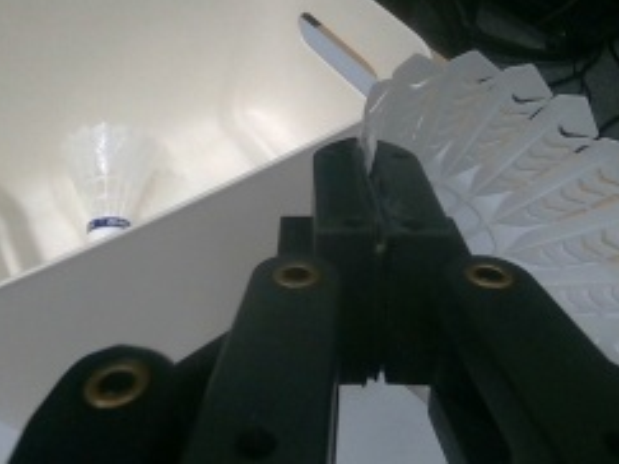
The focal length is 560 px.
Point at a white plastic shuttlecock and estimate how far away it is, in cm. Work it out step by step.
Position in the image: (113, 154)
Edges: (76, 187), (157, 164)
Size in the image = sqrt((157 - 76)**2 + (187 - 164)**2) = 84 px
Physical size ~ 5.3 cm
Distance = focal length * physical size / size in the image = 560 * 5.3 / 84 = 35.3 cm
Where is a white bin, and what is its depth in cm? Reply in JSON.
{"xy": [149, 39], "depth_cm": 36.5}
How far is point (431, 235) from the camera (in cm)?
7.8
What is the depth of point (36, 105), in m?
0.35
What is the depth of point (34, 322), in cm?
19.8
